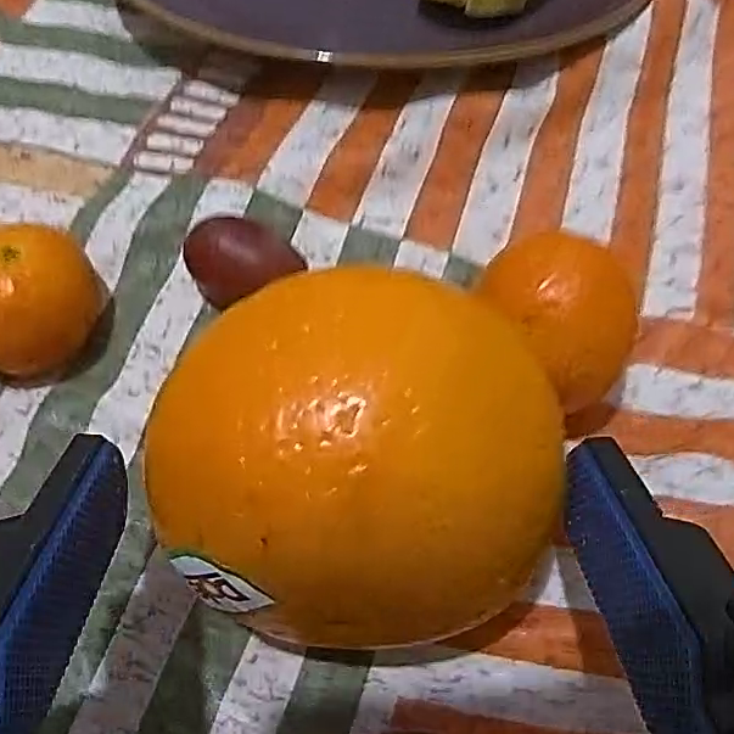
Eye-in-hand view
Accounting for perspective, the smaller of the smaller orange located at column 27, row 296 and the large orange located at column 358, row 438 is the smaller orange.
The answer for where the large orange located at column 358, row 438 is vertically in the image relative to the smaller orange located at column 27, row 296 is down.
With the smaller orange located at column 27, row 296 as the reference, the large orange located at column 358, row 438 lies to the right in the picture.
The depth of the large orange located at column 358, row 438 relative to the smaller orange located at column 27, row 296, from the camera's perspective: closer.
